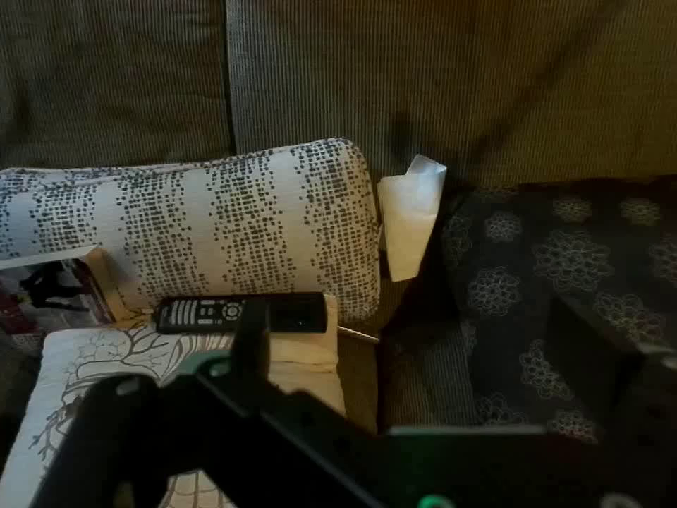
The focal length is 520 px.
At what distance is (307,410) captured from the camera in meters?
0.093

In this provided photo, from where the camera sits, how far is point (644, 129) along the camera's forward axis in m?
0.804

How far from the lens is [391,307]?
88.8cm

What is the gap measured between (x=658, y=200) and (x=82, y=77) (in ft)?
2.855

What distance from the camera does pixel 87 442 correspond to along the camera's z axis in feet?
0.295

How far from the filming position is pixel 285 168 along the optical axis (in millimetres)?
678

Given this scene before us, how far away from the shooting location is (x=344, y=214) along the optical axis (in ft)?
2.249

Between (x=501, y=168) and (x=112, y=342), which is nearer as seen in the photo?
(x=112, y=342)

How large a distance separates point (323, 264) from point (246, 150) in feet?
0.769

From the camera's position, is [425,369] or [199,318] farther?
[425,369]

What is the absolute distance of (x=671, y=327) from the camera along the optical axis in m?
0.651

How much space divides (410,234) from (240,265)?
27.2 centimetres

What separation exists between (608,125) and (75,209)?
2.554ft

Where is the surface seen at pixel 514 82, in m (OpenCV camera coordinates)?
(0.258, -0.252, 0.778)

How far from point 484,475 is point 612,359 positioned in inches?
2.39

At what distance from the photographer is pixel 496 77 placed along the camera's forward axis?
775 mm

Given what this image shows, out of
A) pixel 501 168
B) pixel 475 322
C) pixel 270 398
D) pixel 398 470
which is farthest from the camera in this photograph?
pixel 501 168

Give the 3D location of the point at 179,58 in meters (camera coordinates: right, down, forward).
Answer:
(-0.236, -0.289, 0.760)

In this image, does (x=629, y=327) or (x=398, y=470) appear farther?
(x=629, y=327)

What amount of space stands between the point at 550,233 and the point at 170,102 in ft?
1.948

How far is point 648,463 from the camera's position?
0.266 feet

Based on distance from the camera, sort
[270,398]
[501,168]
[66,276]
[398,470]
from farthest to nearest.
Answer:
[501,168]
[66,276]
[270,398]
[398,470]

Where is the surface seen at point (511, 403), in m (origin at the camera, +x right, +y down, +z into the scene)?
(0.218, 0.189, 0.666)
